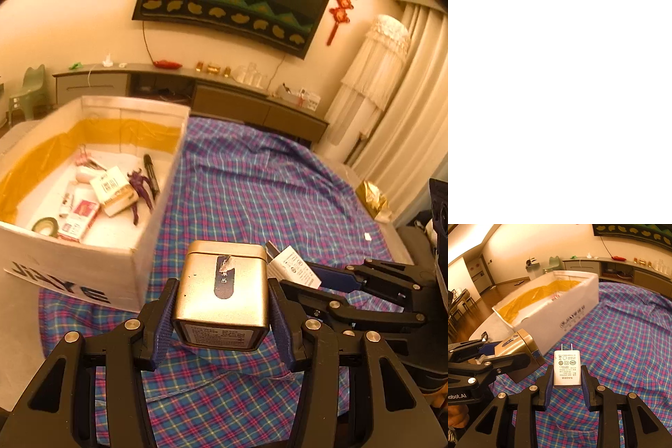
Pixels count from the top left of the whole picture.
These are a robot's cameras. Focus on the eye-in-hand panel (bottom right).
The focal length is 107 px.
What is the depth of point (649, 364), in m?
0.190
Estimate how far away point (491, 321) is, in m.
0.482
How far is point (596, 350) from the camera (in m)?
0.259
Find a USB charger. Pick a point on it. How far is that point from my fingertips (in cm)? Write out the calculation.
Where the fingertips would meet: pixel (567, 370), depth ~ 12.9 cm
USB charger: pixel (567, 369), depth ~ 11.1 cm
Forward = object depth - fingertip depth = 11.1 - 12.9 = -1.8 cm
Right of the fingertips ~ 0.0 cm
Down from the fingertips ~ -0.6 cm
Total distance = sqrt(forward**2 + right**2 + down**2) = sqrt((-1.8)**2 + 0.0**2 + (-0.6)**2) = 1.9 cm
